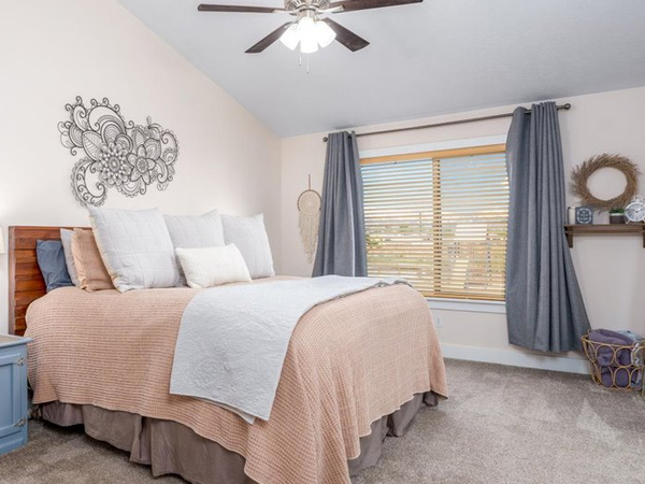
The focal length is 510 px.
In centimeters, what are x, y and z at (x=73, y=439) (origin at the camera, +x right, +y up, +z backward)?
(-134, -106, -260)

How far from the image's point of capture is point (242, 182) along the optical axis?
501cm

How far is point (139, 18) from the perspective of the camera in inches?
151

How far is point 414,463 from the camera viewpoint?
2540mm

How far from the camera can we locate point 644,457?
277 centimetres

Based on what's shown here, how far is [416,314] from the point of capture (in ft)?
10.1

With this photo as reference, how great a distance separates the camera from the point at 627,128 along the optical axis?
14.2ft

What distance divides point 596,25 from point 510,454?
109 inches

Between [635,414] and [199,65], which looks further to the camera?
[199,65]

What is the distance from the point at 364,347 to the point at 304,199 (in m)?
3.34

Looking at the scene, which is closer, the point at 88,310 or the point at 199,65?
the point at 88,310

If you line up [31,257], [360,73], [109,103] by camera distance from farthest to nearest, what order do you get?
[360,73]
[109,103]
[31,257]

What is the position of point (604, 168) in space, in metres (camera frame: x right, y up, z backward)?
(2.15, 0.58, -4.38)

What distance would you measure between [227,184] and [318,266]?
1237 millimetres

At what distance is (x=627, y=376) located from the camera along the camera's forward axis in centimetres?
400

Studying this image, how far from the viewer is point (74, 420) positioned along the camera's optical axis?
8.57ft

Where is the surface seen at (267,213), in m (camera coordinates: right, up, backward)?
(-0.61, 0.31, -5.44)

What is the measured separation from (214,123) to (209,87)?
321 millimetres

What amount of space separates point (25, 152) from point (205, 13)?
1.68 m

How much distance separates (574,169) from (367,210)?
1.80 meters

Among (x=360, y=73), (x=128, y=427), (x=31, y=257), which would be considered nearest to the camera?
(x=128, y=427)

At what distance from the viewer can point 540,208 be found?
4440 millimetres
